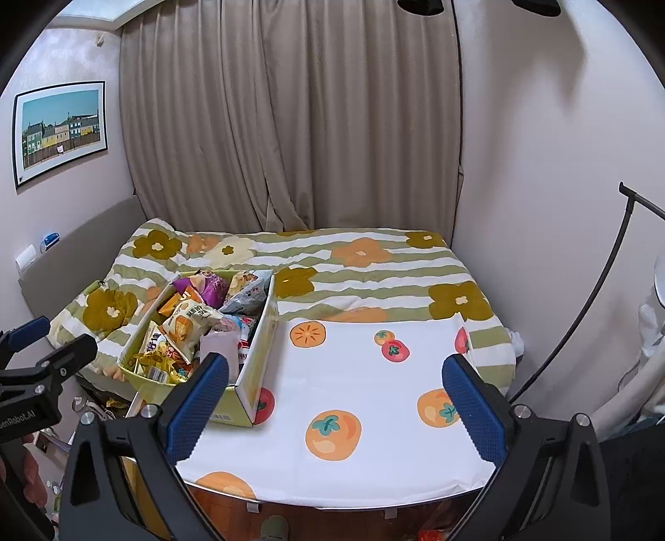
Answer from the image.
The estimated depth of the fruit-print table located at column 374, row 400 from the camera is 41 centimeters.
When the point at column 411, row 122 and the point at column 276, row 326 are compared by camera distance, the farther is the point at column 411, row 122.
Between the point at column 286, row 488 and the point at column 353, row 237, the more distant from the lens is the point at column 353, row 237.
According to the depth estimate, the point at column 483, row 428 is 7 centimeters from the camera.
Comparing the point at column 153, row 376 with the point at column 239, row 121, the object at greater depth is the point at column 239, row 121.
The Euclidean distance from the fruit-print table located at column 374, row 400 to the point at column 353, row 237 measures 105 centimeters.
